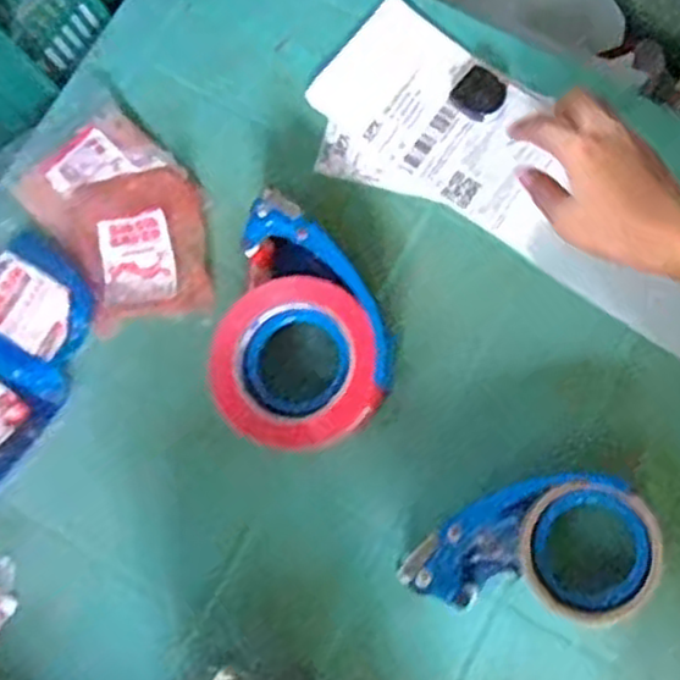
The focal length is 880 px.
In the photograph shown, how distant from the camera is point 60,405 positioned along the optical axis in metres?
0.647

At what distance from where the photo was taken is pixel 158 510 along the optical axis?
24.82 inches

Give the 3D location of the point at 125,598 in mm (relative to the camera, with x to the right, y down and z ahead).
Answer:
(-137, 169, 618)

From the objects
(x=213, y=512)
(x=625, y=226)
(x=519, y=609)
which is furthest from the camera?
(x=213, y=512)

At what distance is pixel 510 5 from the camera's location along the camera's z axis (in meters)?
0.885

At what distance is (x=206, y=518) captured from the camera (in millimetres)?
624

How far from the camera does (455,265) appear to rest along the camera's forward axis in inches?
24.09

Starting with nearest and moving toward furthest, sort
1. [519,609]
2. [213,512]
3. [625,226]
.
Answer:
[625,226], [519,609], [213,512]

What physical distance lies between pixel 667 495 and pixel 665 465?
0.019 meters

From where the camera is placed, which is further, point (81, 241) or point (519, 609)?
point (81, 241)

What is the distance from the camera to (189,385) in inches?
25.28

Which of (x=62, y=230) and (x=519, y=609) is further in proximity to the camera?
(x=62, y=230)

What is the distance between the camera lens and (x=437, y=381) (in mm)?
606

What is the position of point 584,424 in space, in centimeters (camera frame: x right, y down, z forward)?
(16.6, 5.7, 58.1)

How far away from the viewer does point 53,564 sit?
62.9 cm

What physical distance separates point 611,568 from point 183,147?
42.1cm

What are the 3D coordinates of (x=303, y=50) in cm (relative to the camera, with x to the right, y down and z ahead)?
(-2.6, -22.2, 67.0)

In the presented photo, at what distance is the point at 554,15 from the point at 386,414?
19.61 inches

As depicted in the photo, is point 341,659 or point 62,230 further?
point 62,230

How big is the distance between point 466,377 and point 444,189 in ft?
0.452

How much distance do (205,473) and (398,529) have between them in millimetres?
140

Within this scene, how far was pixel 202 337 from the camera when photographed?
0.645 metres

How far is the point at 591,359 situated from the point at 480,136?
0.182 m
